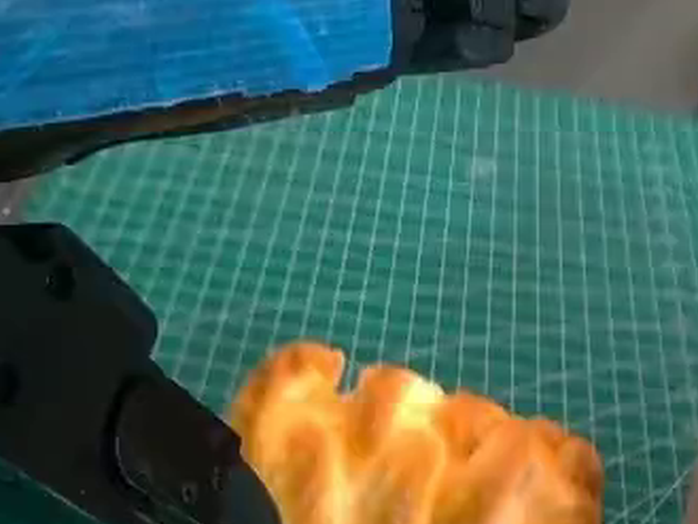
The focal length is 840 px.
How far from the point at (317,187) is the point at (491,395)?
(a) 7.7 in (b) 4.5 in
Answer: b
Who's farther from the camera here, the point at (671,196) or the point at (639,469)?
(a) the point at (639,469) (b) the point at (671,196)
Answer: b
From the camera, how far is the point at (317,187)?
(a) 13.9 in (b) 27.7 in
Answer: a
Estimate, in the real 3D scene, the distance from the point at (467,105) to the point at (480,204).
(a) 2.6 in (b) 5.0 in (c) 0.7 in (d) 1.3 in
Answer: a
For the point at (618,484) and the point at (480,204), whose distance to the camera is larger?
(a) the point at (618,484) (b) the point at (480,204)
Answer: b
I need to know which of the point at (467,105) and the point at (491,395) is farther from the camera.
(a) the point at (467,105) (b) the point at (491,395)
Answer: a
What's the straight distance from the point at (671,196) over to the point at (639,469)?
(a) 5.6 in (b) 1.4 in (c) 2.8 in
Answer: a
